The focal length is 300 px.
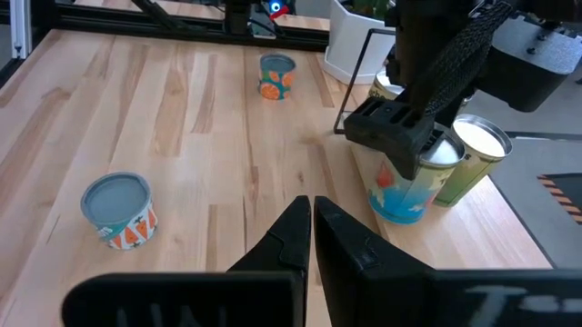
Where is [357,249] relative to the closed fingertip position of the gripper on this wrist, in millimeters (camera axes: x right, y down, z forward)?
(5, 1, -43)

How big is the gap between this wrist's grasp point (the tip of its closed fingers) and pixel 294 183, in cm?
31.1

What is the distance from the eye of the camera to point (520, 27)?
7.83 inches

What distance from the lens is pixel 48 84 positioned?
0.475 m

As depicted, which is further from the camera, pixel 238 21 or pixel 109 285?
pixel 238 21

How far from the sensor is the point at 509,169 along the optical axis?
1682 mm

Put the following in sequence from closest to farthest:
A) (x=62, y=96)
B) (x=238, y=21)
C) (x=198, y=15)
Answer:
(x=62, y=96) → (x=238, y=21) → (x=198, y=15)

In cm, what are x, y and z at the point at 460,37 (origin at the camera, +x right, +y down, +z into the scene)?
(11.2, -8.2, 19.2)

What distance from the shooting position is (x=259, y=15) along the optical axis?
64.9 cm

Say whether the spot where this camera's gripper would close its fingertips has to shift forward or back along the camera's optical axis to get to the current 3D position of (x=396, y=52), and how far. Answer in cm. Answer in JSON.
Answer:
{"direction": "forward", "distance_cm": 12.7}

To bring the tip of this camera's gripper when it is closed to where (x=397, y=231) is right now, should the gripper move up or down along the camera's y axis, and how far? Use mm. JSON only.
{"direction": "down", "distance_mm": 63}

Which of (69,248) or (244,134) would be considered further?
(244,134)

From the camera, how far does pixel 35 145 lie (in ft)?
1.286

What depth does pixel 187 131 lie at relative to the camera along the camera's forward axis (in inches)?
17.94

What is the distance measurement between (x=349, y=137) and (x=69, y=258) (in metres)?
0.309

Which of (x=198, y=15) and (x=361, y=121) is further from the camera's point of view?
(x=198, y=15)

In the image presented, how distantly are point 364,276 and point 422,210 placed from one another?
1.024ft

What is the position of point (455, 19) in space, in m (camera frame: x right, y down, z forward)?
(0.108, -0.094, 0.192)

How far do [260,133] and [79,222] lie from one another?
0.265 metres

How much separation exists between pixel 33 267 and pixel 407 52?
1.313ft

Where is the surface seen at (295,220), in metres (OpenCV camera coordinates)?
(0.002, 0.016, 0.083)

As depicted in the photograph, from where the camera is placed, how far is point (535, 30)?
0.196 metres

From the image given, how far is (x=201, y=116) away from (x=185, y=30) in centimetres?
25.8

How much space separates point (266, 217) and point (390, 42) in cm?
41.0

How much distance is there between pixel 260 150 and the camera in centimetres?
45.2

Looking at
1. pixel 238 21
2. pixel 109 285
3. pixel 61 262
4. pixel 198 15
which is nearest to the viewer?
pixel 109 285

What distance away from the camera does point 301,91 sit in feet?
1.882
